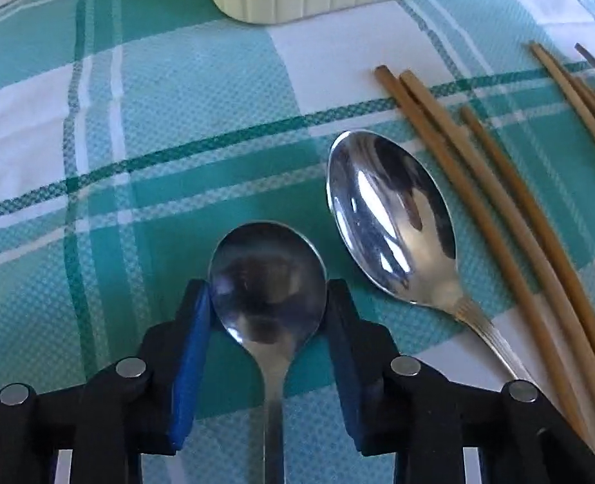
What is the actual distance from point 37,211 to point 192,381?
9.9 cm

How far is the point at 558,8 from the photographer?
19.8 cm

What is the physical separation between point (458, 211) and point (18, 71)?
0.727ft

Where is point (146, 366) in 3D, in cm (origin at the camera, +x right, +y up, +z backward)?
(-3.3, -2.8, -8.1)

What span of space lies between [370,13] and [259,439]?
19.4 centimetres

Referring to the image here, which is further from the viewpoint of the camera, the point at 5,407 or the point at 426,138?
the point at 426,138

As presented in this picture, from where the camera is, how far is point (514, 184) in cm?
14.3

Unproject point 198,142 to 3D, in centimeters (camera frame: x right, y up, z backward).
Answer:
(-3.8, 3.8, -14.7)

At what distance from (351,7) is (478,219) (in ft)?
0.41

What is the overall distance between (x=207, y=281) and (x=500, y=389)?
0.11 meters

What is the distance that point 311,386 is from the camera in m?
0.12

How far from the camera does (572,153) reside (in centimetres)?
15.4

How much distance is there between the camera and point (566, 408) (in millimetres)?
115

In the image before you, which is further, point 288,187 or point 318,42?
point 318,42

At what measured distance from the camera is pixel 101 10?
17.4 centimetres

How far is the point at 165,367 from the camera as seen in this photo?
0.08 meters

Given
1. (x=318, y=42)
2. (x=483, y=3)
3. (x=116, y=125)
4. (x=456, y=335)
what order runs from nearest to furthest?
1. (x=456, y=335)
2. (x=116, y=125)
3. (x=318, y=42)
4. (x=483, y=3)

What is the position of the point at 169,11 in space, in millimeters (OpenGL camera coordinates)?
(-65, 118, -173)

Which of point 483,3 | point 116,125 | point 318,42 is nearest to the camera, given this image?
point 116,125

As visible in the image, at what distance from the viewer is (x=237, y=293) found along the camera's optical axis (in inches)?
4.67

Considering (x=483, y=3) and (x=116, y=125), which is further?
(x=483, y=3)

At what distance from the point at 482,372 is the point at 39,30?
271 millimetres

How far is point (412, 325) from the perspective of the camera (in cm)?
12.7
